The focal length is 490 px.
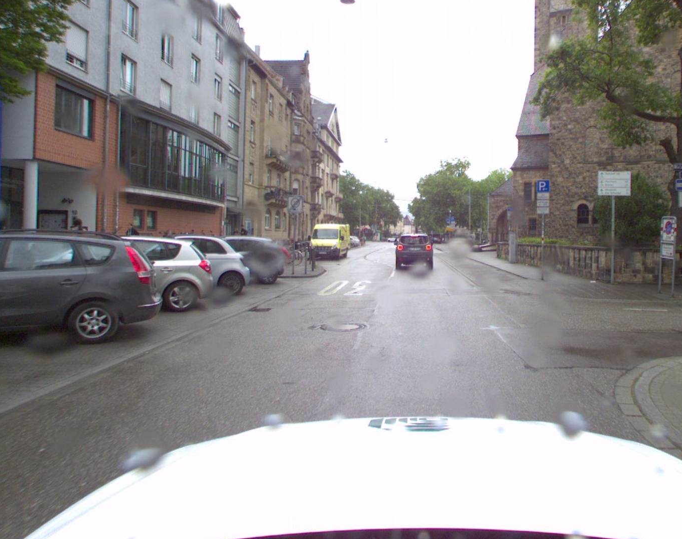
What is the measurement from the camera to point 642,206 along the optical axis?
2736 centimetres

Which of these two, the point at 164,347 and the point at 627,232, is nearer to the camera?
the point at 164,347

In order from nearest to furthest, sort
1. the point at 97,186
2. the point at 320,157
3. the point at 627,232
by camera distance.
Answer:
the point at 97,186, the point at 627,232, the point at 320,157

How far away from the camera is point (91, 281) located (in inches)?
289

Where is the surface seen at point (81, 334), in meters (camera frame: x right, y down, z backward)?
(-3.52, 0.85, -7.33)

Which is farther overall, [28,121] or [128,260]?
[28,121]

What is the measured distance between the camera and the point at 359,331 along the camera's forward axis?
798 cm

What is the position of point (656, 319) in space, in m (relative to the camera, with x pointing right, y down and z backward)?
(5.94, 0.94, -8.56)

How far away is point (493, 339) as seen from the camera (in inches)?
276

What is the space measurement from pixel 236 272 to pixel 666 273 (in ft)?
42.7

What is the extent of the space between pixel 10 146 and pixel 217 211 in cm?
1705

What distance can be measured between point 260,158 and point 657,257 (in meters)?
36.0

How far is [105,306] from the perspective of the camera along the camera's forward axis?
7.43 metres

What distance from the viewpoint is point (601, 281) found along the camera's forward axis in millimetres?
14808

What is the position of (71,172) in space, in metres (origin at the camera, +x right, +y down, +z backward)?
(-11.43, -4.20, -22.38)

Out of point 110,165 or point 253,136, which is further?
point 253,136

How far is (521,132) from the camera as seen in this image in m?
42.3

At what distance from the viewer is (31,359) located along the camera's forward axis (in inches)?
266

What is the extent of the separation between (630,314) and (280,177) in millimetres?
44254

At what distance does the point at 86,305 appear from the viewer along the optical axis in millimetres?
7311

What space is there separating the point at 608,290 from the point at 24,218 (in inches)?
796

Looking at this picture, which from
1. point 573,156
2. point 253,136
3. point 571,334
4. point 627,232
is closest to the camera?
point 571,334

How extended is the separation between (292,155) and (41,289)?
50.7 meters
